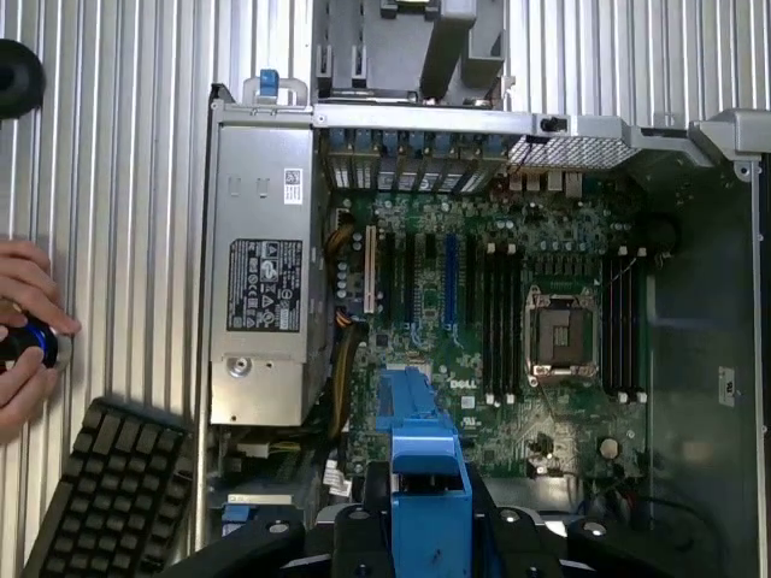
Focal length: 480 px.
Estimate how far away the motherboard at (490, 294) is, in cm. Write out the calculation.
Actual size ≈ 29.0 cm
Edge pixels: (490, 190), (490, 476)
Apparent size = 476 − 190 = 286 px
Distance = focal length × actual size / apparent size = 480 × 29.0 / 286 = 48.7 cm
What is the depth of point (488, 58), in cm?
47.4
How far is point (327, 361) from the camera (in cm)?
44.4
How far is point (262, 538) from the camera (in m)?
0.089
